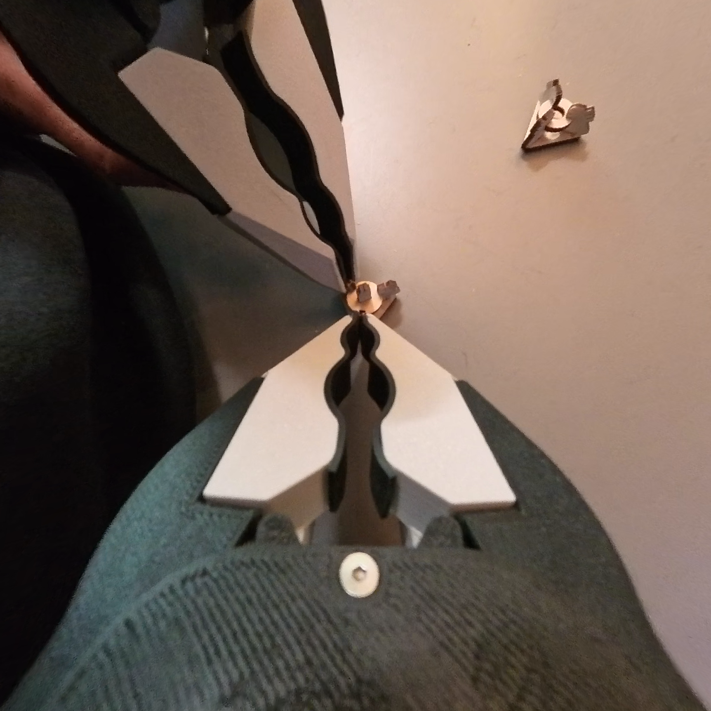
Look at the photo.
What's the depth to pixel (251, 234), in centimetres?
approx. 12 centimetres

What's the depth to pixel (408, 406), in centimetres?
approx. 9 centimetres

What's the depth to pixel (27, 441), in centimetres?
approx. 11 centimetres

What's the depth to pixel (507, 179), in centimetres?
approx. 17 centimetres

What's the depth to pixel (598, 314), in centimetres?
approx. 16 centimetres

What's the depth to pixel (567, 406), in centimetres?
approx. 15 centimetres

